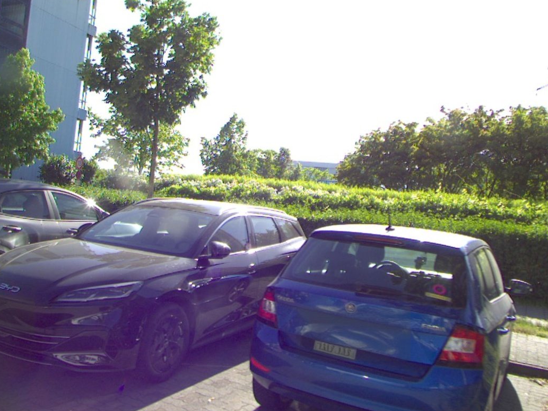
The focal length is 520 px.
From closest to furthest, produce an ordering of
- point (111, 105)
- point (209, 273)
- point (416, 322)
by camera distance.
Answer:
point (416, 322), point (209, 273), point (111, 105)

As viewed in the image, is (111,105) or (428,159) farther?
(428,159)

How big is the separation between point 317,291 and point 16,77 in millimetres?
33478

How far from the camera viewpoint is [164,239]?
650cm

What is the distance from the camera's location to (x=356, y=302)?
3307mm

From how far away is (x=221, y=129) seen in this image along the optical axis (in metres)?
34.5

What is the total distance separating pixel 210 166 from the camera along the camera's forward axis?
3418 cm

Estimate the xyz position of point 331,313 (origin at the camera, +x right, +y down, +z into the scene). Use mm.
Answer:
(358, 664, 3341)

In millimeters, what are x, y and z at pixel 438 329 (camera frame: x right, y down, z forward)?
(968, 707, 3152)

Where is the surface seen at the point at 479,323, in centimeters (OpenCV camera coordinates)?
(122, 68, 319)

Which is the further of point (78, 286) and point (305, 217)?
point (305, 217)

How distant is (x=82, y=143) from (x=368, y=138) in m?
26.7

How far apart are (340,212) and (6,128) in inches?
1008

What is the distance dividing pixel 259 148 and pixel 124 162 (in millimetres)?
42109

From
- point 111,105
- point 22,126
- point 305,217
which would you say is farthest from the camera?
point 22,126

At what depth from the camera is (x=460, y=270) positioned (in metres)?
3.45

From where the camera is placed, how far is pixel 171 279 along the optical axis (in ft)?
14.1

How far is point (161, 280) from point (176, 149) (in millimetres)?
24777

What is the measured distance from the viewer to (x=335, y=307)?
11.0 feet

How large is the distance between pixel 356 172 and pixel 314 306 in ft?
88.7

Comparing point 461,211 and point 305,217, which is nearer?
point 305,217

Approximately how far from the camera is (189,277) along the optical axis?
4.68m

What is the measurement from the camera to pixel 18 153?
3333 cm
